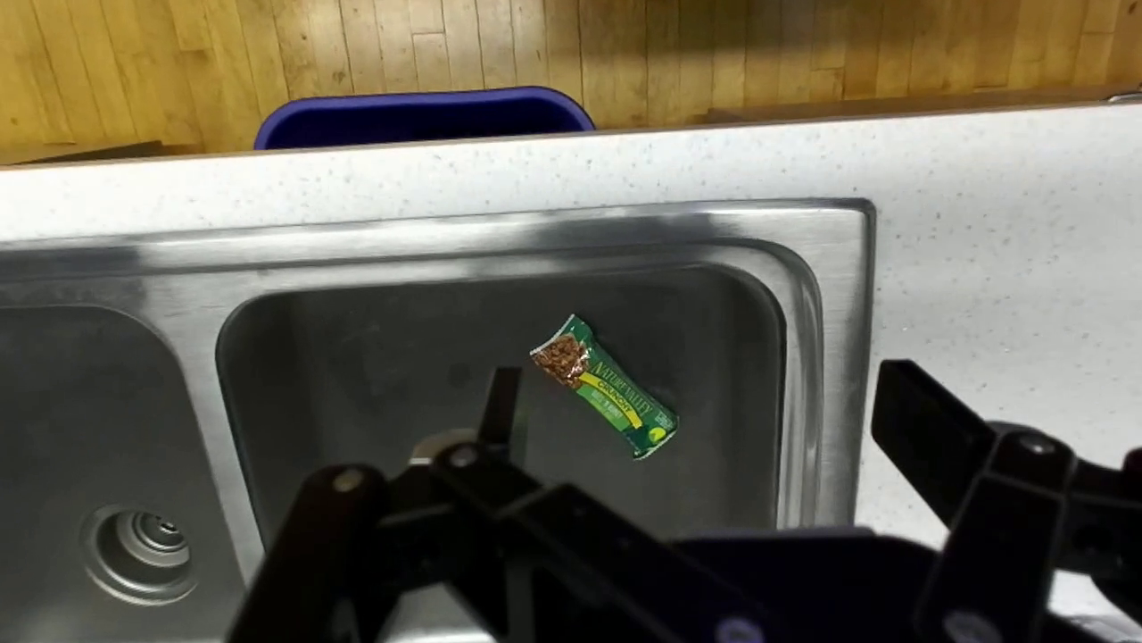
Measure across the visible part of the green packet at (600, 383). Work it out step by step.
Actual span ≈ 13.5 cm
Endpoints: (553, 335), (661, 446)
Span in the image = √((661 - 553)² + (446 - 335)²) = 155 px
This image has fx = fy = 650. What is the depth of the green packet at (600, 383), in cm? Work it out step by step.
Depth = focal length · actual span / span in the image = 650 · 13.5 / 155 = 56.6 cm
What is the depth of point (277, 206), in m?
0.377
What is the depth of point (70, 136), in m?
1.224
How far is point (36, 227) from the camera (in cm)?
38.3
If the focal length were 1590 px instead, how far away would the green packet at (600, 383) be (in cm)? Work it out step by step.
Depth = focal length · actual span / span in the image = 1590 · 13.5 / 155 = 138.5 cm
